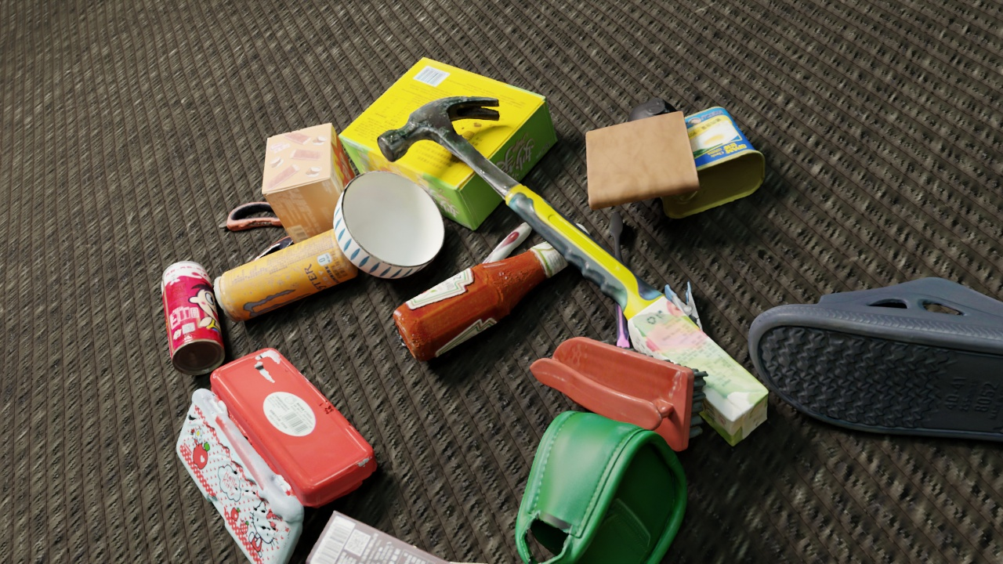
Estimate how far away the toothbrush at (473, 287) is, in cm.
73.7
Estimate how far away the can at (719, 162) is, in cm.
71.8
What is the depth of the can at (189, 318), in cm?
79.6
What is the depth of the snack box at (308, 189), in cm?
81.7
